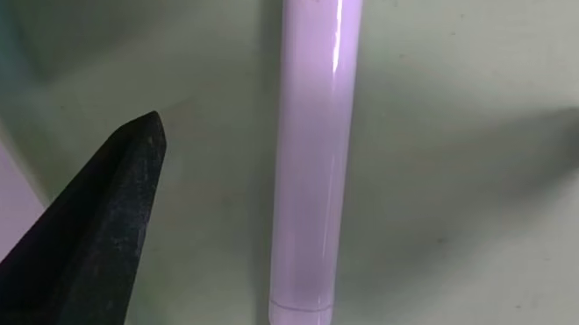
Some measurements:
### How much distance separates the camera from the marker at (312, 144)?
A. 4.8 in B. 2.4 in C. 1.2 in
A. 4.8 in

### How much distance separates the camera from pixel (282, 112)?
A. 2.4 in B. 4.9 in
B. 4.9 in

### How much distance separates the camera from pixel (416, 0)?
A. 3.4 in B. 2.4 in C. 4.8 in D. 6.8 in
C. 4.8 in

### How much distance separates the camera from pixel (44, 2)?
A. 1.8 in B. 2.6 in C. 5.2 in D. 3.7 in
C. 5.2 in

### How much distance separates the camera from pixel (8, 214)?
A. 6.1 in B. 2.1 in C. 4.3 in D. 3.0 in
A. 6.1 in

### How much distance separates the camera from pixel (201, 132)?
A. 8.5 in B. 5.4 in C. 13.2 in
B. 5.4 in

